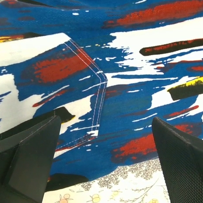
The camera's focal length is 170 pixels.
Operator: What's the left-right separation from the fingertips to the stitched pocket at 57,72?
Robot: Left: 5.4 cm
Operator: How much do the fingers need to go left or right to get in line with the cloth at 145,72?
Robot: Right: 4.8 cm
Operator: If the end effector travels 20 cm straight along where it's pointed, does it stop short of the cloth at 145,72?
Robot: No
Operator: With 4 cm more along my pointing direction, would I still be short of the stitched pocket at 57,72?
Robot: Yes
